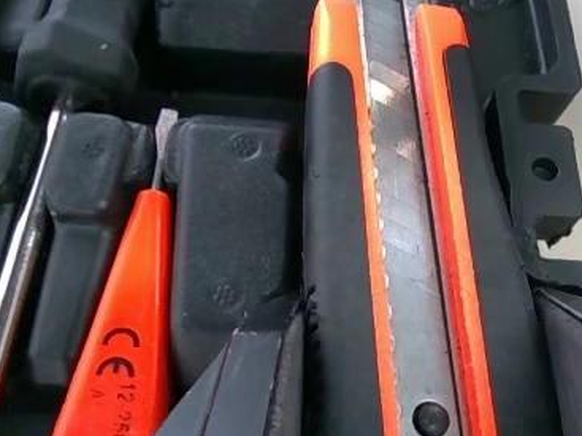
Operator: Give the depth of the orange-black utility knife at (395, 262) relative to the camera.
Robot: The depth is 9.2 cm.
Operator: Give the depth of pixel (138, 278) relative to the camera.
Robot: The depth is 10.5 cm.
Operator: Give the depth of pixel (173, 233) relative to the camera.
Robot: The depth is 11.2 cm.
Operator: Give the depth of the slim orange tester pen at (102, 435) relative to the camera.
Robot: The depth is 9.2 cm.
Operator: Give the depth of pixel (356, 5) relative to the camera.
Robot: The depth is 11.5 cm.
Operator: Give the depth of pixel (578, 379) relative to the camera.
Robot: The depth is 7.3 cm.
